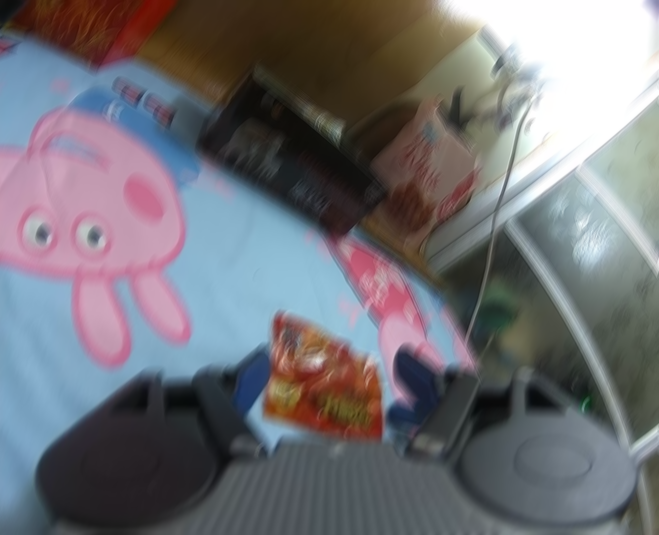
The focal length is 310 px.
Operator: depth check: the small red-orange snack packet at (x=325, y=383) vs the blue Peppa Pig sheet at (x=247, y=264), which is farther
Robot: The blue Peppa Pig sheet.
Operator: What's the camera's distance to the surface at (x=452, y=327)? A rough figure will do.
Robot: About 548 mm.
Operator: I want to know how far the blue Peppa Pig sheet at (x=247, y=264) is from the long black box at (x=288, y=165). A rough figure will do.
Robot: About 118 mm.
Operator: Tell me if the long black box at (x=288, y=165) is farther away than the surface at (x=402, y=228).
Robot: No.
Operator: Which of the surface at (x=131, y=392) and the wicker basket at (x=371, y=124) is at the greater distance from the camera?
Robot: The wicker basket at (x=371, y=124).
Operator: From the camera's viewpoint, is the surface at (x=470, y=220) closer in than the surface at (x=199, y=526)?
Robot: No.
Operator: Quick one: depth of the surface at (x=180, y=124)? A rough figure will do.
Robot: About 232 mm.
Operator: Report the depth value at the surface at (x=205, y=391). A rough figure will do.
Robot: About 80 mm.
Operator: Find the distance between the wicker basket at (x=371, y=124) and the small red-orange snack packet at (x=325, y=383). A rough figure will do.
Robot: About 452 mm.
